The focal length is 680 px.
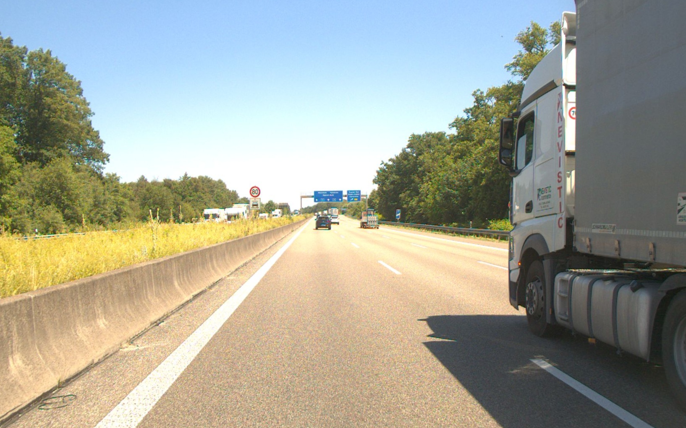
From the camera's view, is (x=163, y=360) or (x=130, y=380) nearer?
(x=130, y=380)

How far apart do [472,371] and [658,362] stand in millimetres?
1757

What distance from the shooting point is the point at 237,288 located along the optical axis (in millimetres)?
15444

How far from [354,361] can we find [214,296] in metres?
6.92

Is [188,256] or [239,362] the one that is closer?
[239,362]

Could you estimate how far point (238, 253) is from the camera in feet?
73.1

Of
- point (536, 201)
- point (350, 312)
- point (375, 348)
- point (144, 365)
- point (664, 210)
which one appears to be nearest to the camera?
point (664, 210)

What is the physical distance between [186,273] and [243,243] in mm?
10818

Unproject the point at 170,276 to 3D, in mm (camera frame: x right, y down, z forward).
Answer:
(-2955, 1024, 11561)

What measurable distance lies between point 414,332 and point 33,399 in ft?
17.4

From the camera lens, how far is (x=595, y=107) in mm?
7335

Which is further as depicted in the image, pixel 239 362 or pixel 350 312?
pixel 350 312

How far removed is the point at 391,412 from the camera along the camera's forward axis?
5490 mm

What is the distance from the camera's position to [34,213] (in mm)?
70790

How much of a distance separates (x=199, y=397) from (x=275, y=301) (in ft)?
23.4

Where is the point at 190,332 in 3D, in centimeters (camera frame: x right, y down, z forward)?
(-210, 156, 930)

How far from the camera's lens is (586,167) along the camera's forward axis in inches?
297

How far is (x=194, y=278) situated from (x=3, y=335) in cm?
842

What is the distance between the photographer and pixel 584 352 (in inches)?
307

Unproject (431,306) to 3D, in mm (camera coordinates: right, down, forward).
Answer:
(1620, 1611, 12437)

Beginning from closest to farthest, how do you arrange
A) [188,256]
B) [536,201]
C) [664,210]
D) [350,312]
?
[664,210]
[536,201]
[350,312]
[188,256]

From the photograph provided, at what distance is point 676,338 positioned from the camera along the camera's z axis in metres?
5.67

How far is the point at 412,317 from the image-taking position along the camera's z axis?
1106 centimetres
